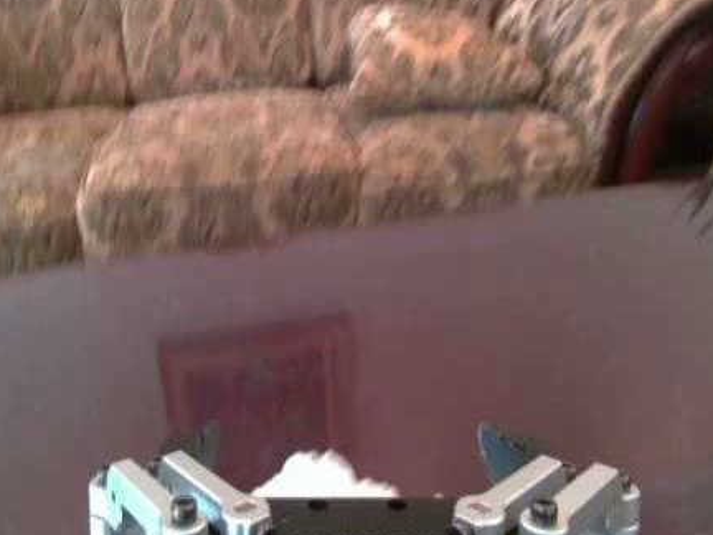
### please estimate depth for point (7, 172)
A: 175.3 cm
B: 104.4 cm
B

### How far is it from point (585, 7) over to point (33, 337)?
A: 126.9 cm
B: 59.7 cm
A

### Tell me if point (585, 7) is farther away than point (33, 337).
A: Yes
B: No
A

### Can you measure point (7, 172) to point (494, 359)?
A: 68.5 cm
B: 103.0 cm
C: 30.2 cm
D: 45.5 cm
B

